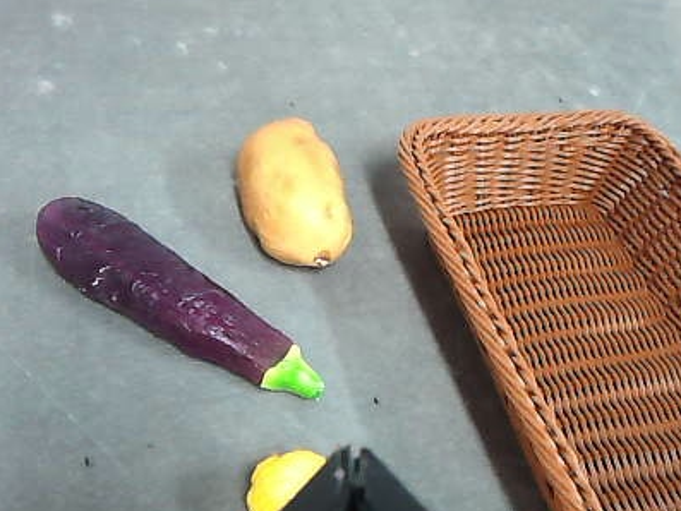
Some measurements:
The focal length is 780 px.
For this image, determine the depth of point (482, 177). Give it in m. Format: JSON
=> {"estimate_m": 0.506}
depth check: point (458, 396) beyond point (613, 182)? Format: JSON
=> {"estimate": false}
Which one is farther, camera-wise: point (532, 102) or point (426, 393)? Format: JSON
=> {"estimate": "point (532, 102)"}
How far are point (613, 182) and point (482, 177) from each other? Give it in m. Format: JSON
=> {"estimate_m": 0.097}
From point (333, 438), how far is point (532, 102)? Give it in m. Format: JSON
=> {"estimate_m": 0.357}
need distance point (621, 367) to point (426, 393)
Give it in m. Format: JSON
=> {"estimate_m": 0.120}
